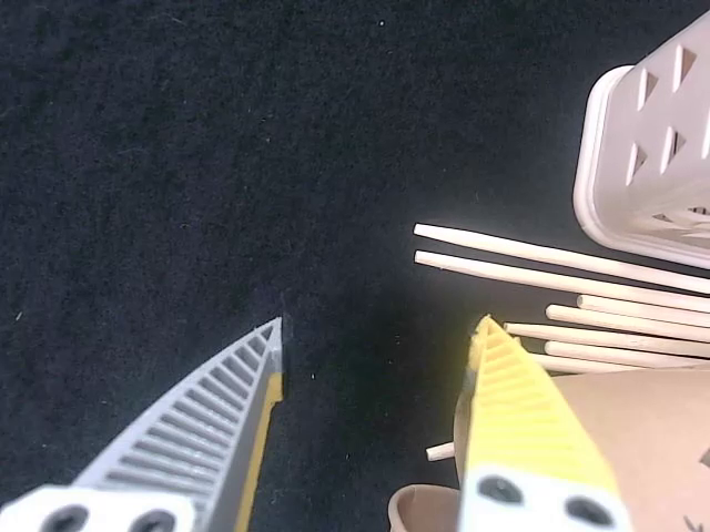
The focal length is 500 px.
Find the distance between the table at (x=168, y=166) and the camera.
~18 cm
Looking at this photo, what's the depth of the chopsticks at (x=534, y=253)?
~19 cm
Point (x=297, y=473) and point (x=433, y=19): which one is nearer to the camera?
Point (x=297, y=473)
What distance is point (x=650, y=264) from the camera at?
~19 cm
I'd like the distance from the camera to point (x=499, y=102).
~20 cm
What's the range from the camera to point (x=438, y=459)?
~18 cm
Taking depth into account, what's the distance between the chopsticks at (x=534, y=253) and the table at (x=168, y=166)?
~14 cm
